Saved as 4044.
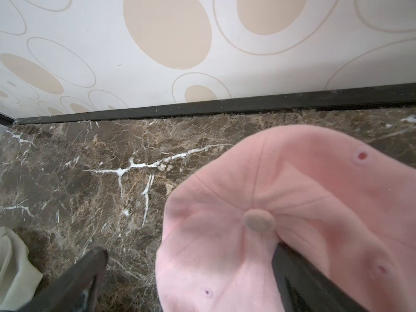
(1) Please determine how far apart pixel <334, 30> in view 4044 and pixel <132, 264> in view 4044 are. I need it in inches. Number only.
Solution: 13
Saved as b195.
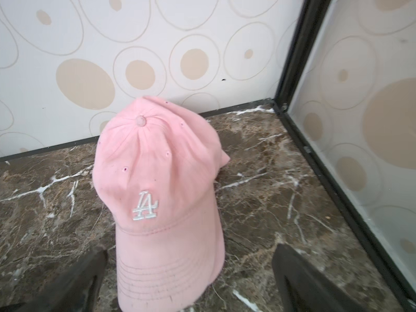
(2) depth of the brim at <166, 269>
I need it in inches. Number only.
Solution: 7
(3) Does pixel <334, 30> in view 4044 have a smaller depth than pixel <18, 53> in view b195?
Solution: Yes
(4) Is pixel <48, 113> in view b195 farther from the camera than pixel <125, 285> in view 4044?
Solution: Yes
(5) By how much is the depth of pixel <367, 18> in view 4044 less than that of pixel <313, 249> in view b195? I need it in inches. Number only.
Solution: 3
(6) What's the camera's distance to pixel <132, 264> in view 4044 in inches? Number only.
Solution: 9
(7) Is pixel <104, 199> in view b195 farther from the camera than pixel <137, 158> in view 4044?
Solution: No
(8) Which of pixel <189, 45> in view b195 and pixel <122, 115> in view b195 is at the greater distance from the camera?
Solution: pixel <189, 45> in view b195
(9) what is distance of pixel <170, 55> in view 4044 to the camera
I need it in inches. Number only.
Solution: 9
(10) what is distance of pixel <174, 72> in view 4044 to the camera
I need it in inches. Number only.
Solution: 10
